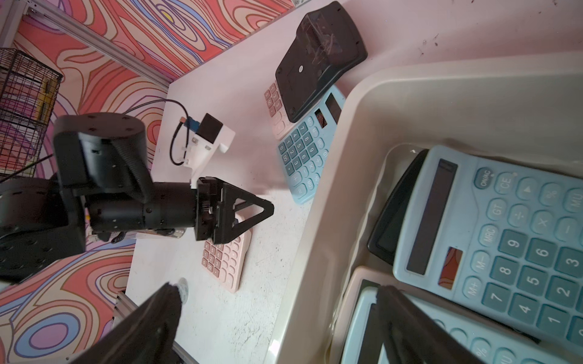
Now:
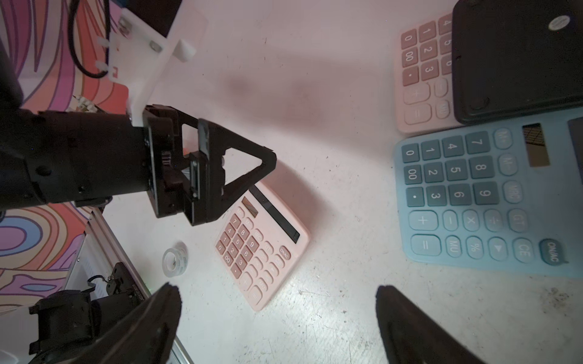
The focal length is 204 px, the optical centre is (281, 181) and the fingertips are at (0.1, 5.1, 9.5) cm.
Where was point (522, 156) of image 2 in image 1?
[318, 125]
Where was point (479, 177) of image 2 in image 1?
[308, 144]
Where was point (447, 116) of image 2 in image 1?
[289, 122]
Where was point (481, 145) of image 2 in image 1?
[304, 128]
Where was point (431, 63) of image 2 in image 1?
[277, 102]
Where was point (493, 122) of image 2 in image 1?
[305, 116]
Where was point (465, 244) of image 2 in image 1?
[313, 179]
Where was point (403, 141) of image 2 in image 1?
[278, 143]
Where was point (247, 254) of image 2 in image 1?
[219, 255]
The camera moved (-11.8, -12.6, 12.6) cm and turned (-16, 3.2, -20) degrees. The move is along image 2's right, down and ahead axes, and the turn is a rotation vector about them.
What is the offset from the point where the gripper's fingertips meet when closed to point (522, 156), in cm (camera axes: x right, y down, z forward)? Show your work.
In image 1: (318, 125)
Lens distortion: small
With the camera's turn undone = (318, 125) rotated by (16, -3.2, 20) degrees = (339, 76)
Parallax in x = 339 - 522 = -183 px
Pixels from centre = 339 - 281 = 58 px
Depth = (focal length * move right - pixels from centre * move ahead) / parallax = (204 * (-11.8) - 58 * 12.6) / (-183) = (-2407.2 - 730.8) / (-183) = -3138 / (-183) = 17.1 cm
Right of the camera = (x - centre x) * depth / focal length = (522 - 281) * 17.1 / 204 = 20.2 cm
Down from the camera = (y - centre y) * depth / focal length = (156 - 181) * 17.1 / 204 = -2.1 cm
Offset = (right, down, depth) - fingertips = (20.2, -2.1, 17.1) - (0.1, 5.1, 9.5) = (20.1, -7.2, 7.6) cm
If I closed now, would that point be between the fingertips? no
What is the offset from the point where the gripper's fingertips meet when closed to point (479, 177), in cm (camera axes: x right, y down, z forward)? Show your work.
In image 1: (308, 144)
Lens distortion: small
With the camera's turn undone = (308, 144) rotated by (16, -3.2, 20) degrees = (321, 93)
Parallax in x = 321 - 479 = -158 px
Pixels from centre = 321 - 281 = 40 px
Depth = (focal length * move right - pixels from centre * move ahead) / parallax = (204 * (-11.8) - 40 * 12.6) / (-158) = (-2407.2 - 504) / (-158) = -2911.2 / (-158) = 18.4 cm
Right of the camera = (x - centre x) * depth / focal length = (479 - 281) * 18.4 / 204 = 17.9 cm
Down from the camera = (y - centre y) * depth / focal length = (177 - 181) * 18.4 / 204 = -0.4 cm
Offset = (right, down, depth) - fingertips = (17.9, -0.4, 18.4) - (0.1, 5.1, 9.5) = (17.8, -5.5, 8.9) cm
If I closed now, would that point be between the fingertips? no
